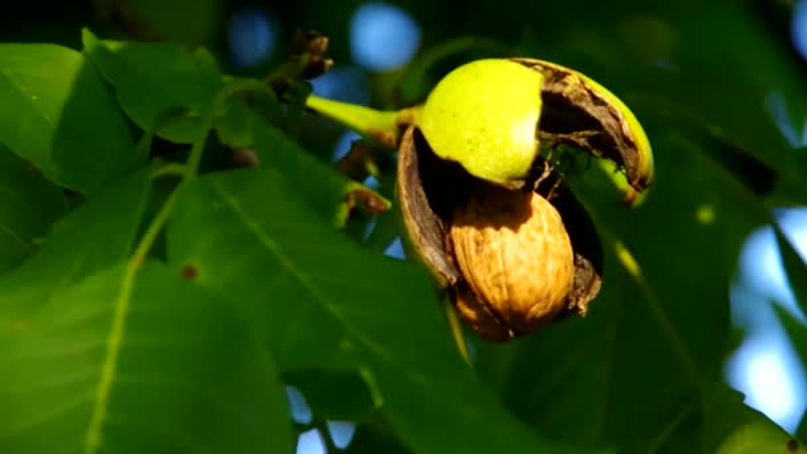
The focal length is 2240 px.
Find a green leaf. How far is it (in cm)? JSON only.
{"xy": [158, 82], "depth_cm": 57.1}
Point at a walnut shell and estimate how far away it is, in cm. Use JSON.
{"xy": [511, 262], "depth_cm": 55.0}
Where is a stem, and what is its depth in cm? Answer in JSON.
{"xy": [365, 118], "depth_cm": 58.8}
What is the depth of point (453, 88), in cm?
54.3
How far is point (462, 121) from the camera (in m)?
0.535
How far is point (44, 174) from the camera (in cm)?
55.4
